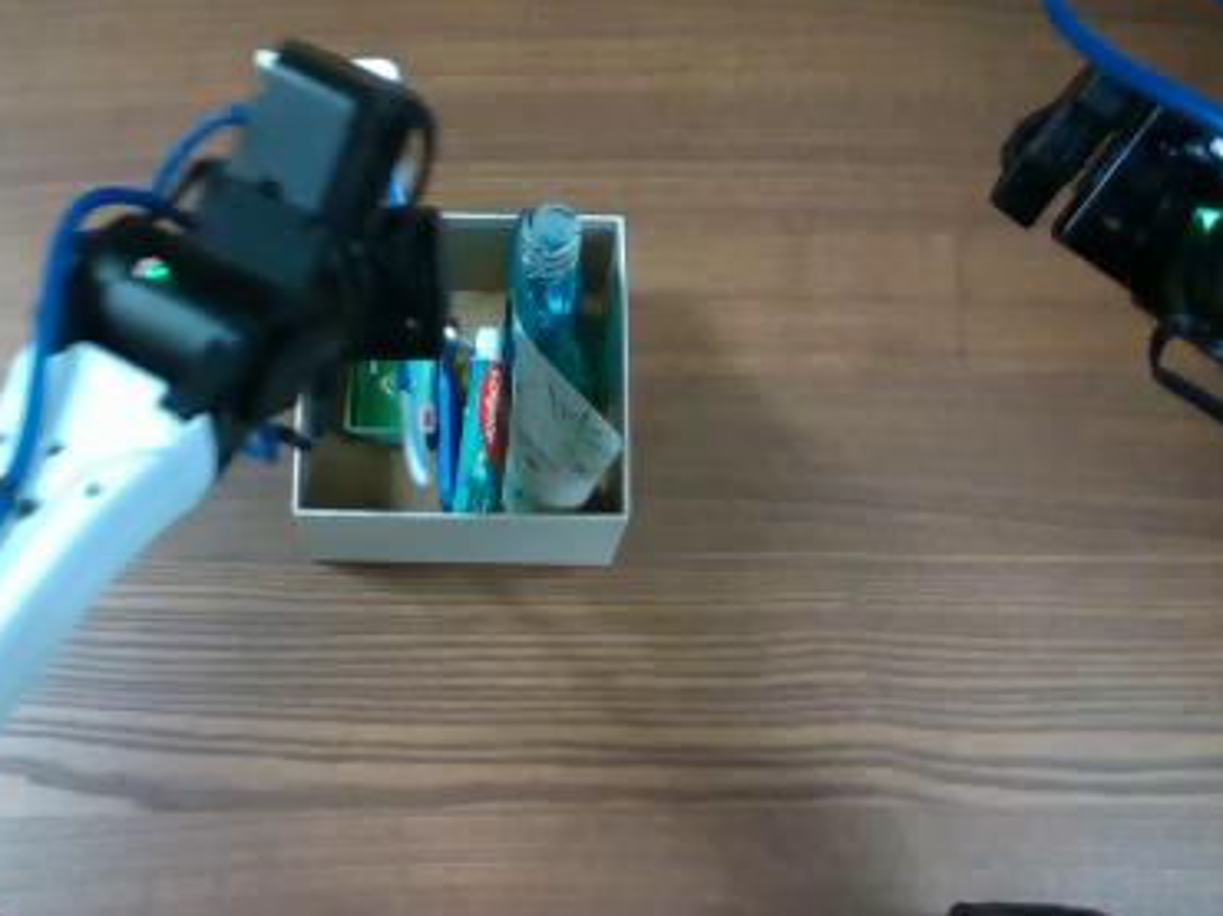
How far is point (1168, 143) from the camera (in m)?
0.560
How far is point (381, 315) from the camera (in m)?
0.661
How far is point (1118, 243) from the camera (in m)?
0.572
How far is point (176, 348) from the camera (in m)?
0.482
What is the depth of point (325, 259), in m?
0.592
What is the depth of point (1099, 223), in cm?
56.9
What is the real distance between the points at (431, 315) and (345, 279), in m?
0.062
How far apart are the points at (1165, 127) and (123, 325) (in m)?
0.385
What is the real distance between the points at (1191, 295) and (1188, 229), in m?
0.024
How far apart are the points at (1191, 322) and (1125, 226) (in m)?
0.048
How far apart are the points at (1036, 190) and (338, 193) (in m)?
0.274
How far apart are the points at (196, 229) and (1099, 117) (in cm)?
34.5
